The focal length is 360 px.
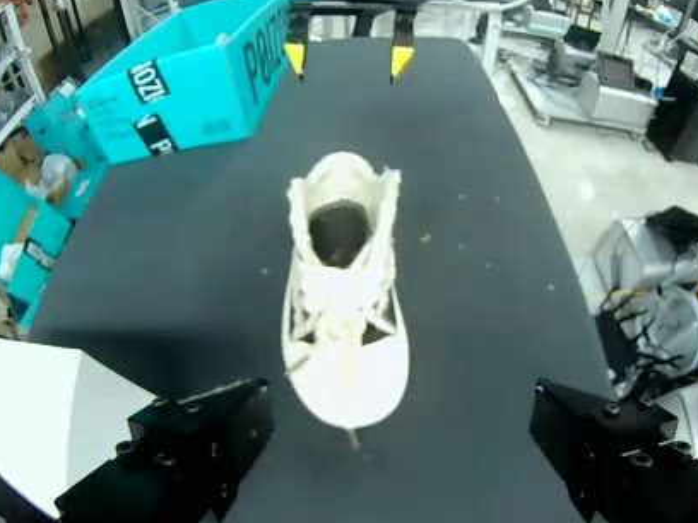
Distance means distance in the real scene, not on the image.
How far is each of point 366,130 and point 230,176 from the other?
0.645 ft

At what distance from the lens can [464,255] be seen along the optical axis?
0.348 metres

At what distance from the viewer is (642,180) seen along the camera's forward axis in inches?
56.29

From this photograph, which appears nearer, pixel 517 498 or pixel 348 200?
pixel 517 498

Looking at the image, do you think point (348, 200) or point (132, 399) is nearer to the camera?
point (132, 399)

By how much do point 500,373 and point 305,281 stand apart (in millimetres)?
178

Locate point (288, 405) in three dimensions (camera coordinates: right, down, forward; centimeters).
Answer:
(-5.2, 11.6, 27.5)

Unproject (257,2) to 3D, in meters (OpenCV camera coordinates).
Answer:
(-0.225, -0.567, 0.634)

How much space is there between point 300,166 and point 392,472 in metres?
0.358

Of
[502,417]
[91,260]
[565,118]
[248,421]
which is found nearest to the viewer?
[248,421]

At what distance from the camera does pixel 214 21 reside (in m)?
0.661

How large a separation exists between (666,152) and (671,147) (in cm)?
5.4

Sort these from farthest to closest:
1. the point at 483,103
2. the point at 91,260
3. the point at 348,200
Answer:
the point at 483,103
the point at 91,260
the point at 348,200

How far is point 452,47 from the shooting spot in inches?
26.94

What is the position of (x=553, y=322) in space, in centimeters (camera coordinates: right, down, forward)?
(18.9, 5.8, 29.7)

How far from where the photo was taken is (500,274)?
33.2 cm

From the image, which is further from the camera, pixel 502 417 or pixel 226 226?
pixel 226 226

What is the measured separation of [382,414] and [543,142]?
5.943 ft

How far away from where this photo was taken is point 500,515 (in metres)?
0.206

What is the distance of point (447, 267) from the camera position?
0.341 m

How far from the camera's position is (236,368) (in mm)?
297

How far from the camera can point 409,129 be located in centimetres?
48.0

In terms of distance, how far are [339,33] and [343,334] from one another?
1.432 meters
